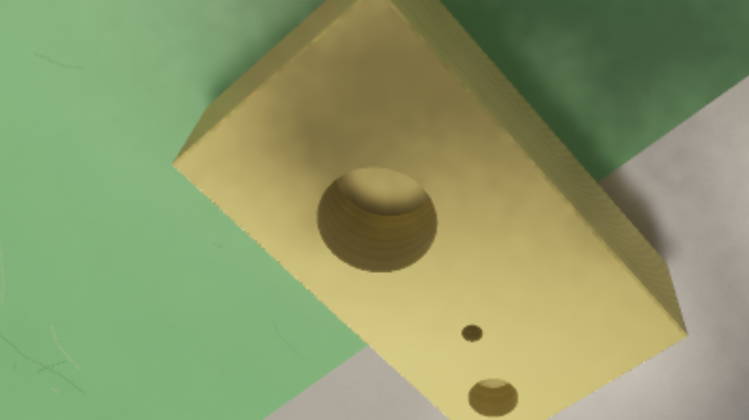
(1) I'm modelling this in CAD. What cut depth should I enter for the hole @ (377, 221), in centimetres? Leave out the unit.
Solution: 2.2
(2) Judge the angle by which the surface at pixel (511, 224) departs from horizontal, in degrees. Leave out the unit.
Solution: 0
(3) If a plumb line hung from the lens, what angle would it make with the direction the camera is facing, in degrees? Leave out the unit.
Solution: 30
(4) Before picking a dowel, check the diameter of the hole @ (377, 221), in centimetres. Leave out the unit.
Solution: 2.2
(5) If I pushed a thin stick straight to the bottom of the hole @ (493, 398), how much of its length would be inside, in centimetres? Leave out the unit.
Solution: 1.0
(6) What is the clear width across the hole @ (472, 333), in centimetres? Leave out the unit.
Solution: 0.4
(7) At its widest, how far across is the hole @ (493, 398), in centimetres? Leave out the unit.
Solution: 1.0
